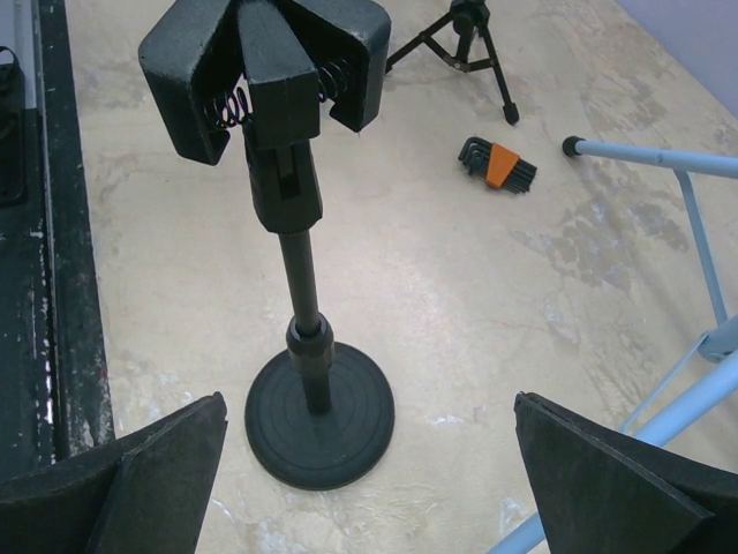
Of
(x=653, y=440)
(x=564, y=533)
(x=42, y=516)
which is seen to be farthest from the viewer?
(x=653, y=440)

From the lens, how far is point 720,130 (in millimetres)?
558

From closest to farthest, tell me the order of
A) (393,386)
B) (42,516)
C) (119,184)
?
1. (42,516)
2. (393,386)
3. (119,184)

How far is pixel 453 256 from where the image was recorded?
0.45 metres

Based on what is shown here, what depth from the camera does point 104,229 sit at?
455 mm

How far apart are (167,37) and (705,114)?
2.152 feet

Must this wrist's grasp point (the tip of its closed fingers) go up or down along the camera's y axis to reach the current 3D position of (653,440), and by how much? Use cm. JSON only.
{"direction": "down", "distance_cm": 4.5}

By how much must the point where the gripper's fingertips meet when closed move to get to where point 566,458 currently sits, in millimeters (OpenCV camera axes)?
(42, 1, -40)

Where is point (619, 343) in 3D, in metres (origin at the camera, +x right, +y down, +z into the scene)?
(0.211, 0.056, 0.414)

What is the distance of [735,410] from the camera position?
387 mm

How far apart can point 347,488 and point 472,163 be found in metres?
0.32

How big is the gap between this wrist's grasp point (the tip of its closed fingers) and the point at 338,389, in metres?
0.23

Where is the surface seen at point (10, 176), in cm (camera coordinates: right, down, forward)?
(-33.2, -9.3, 46.6)

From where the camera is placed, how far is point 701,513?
0.06 metres

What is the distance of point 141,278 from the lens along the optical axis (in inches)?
16.90

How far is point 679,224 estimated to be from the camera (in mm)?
484

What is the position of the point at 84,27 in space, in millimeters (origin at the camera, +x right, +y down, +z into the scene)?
(-344, -302, 608)

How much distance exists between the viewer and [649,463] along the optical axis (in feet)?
0.27

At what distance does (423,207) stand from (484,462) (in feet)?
0.78

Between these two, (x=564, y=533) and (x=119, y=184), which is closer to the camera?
(x=564, y=533)

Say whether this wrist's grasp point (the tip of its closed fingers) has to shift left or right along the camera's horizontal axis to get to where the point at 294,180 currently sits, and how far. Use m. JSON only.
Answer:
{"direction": "left", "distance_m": 0.021}

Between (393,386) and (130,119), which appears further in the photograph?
(130,119)

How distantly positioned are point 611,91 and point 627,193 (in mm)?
159

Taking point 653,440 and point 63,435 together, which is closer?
point 653,440

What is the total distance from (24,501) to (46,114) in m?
0.59

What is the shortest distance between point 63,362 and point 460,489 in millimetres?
316

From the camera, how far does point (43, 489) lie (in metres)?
0.07
